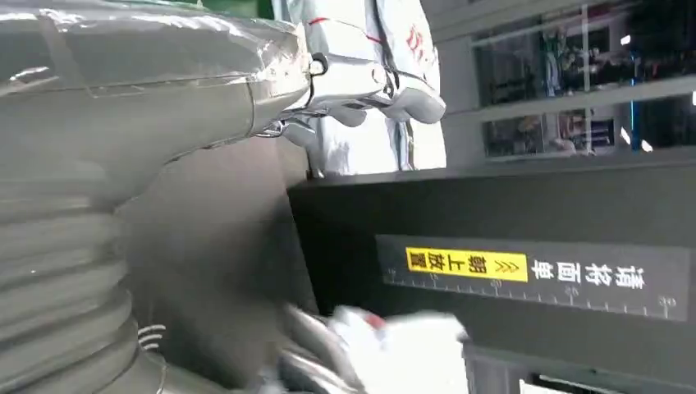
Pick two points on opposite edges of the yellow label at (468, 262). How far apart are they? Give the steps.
Real size ≈ 8.5 cm
Opposite edges: (407, 257), (526, 268)
Size in the image = √((526 - 407)² + (268 - 257)²) = 120 px
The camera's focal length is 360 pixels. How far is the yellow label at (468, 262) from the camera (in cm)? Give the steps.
Distance from the camera = focal length × real size / size in the image = 360 × 8.5 / 120 = 25.5 cm
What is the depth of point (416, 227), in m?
0.271
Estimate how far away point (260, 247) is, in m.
0.307
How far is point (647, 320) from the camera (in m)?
0.207
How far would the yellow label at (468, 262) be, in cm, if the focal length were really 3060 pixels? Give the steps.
Distance from the camera = focal length × real size / size in the image = 3060 × 8.5 / 120 = 216.8 cm
